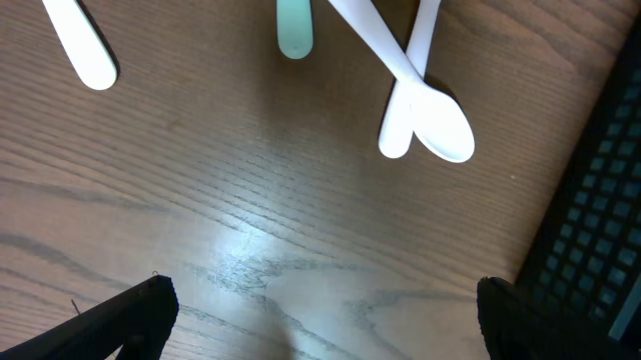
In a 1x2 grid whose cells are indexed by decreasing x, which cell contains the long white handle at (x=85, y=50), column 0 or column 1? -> Column 1
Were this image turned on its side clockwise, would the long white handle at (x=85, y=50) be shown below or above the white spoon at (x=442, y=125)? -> Above
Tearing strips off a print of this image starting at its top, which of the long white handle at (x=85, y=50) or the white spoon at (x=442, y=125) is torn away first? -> The long white handle
